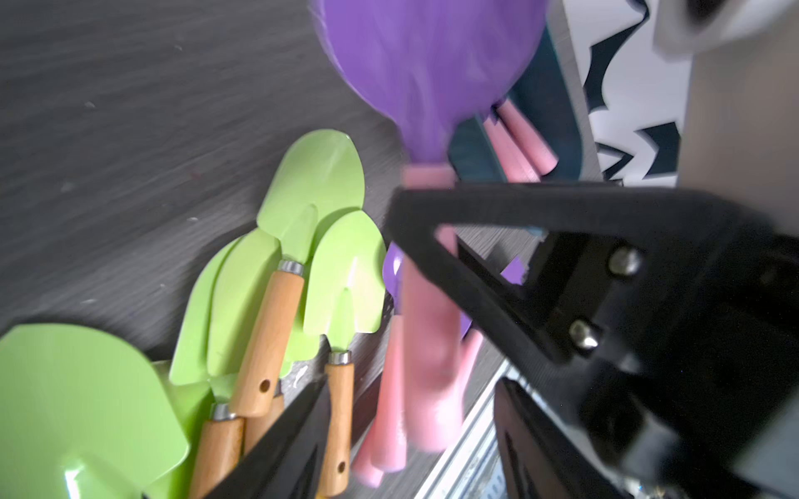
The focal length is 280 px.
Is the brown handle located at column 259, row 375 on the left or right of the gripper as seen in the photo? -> left
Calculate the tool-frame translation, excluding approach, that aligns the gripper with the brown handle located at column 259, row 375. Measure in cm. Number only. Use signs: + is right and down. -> (-8.5, 5.0)
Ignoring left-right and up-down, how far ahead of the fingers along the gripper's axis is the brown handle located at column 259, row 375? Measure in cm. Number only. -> 4.8
